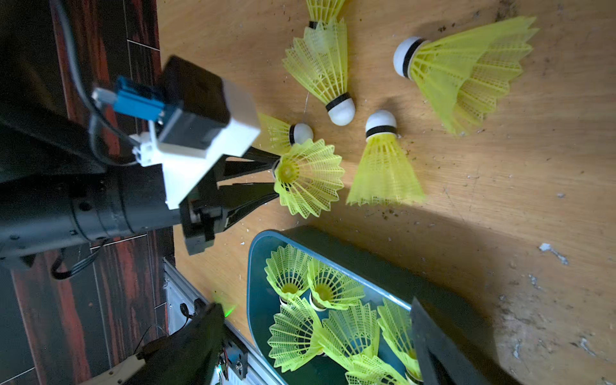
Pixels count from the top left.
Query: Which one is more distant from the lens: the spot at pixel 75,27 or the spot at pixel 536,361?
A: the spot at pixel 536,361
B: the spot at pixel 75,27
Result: B
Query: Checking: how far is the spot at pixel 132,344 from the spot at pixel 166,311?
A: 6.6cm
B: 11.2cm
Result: B
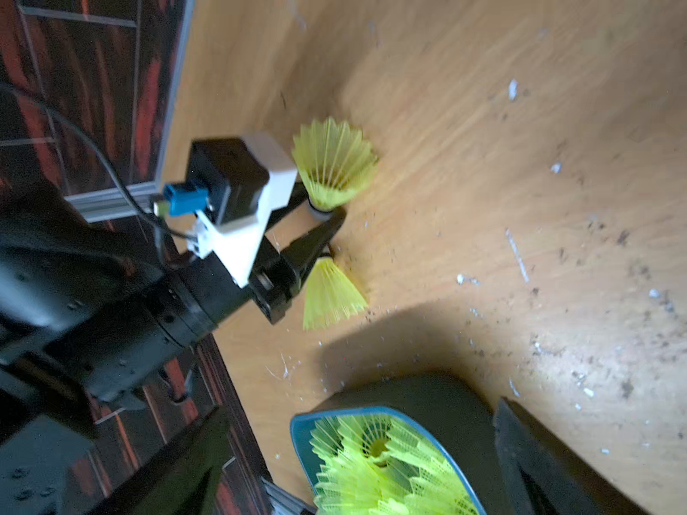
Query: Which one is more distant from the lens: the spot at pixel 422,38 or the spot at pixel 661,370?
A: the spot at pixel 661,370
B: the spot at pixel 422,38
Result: B
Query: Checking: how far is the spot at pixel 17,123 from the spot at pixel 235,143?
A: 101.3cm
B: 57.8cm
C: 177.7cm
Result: B
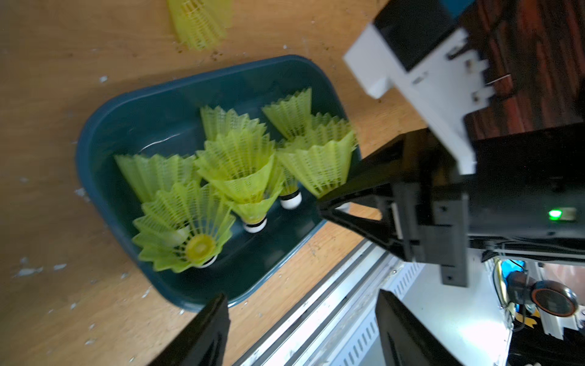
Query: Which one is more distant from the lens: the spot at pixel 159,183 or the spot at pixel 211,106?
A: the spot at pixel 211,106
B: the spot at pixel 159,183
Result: A
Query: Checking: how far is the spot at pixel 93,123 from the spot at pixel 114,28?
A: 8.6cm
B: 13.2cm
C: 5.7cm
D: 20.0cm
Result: B
